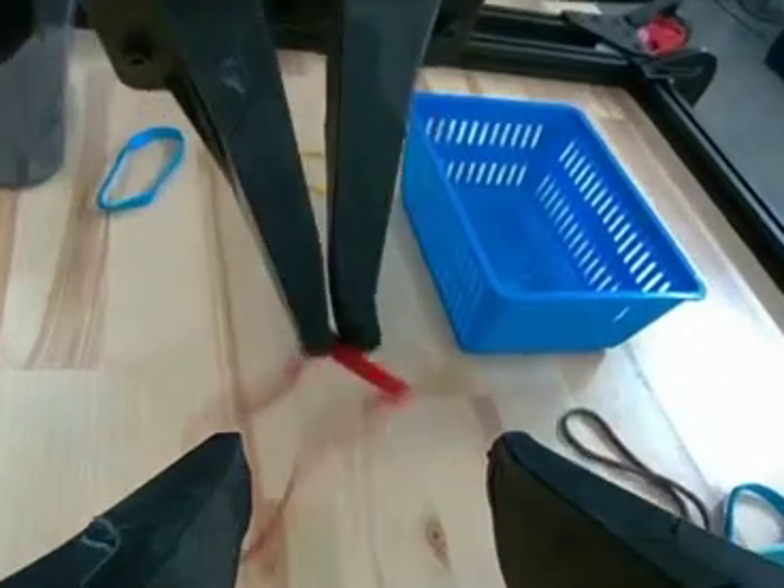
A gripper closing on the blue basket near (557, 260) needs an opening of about 4.7 inches.
